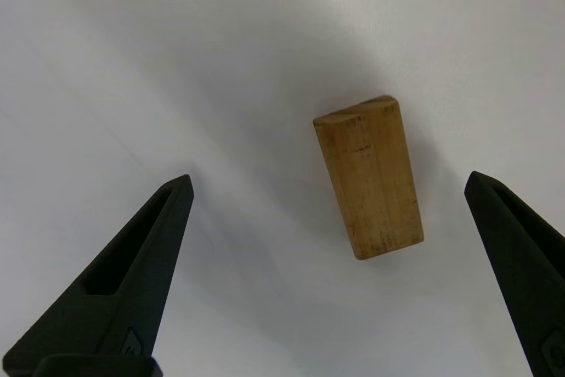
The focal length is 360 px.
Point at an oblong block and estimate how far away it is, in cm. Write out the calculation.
Pixel: (368, 175)
Edges: (334, 190), (410, 166)
Apparent span = √((410 - 334)² + (190 - 166)²) = 80 px
Actual span ≈ 2.7 cm
Depth = focal length · actual span / apparent span = 360 · 2.7 / 80 = 12.2 cm
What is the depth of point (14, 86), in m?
0.123
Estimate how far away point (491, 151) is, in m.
0.144
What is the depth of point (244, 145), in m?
0.136
